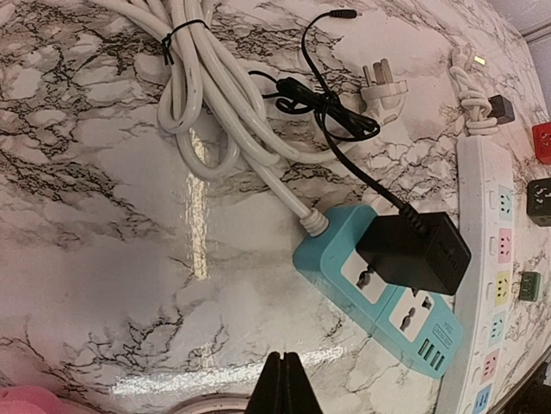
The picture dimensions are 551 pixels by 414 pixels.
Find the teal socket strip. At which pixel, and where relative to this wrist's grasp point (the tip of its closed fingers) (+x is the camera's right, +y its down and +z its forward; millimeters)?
(329, 254), offset (24, -32, 53)

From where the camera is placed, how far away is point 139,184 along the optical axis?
0.141 meters

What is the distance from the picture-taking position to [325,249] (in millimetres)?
146

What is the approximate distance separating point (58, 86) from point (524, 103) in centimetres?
61.4

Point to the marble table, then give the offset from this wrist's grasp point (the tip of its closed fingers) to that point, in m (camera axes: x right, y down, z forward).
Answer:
(103, 241), offset (-0.093, -0.038, 0.039)

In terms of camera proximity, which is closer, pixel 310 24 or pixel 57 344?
pixel 57 344

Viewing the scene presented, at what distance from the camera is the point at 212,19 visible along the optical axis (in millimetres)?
161

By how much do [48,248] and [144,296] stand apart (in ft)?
0.195

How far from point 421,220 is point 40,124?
7.96 inches

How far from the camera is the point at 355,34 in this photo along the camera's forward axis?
0.677 ft

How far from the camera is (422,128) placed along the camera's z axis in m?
0.226

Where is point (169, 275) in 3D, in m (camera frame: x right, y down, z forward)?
(-0.059, 0.033, 0.144)

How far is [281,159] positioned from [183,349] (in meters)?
0.124

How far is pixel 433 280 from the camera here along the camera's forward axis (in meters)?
0.119

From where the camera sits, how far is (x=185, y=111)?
127 mm

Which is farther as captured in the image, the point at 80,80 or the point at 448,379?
the point at 448,379

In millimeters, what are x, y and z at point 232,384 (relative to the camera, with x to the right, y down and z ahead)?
(-29, 102, 152)

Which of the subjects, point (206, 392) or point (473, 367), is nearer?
point (206, 392)

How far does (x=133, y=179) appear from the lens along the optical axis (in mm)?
140
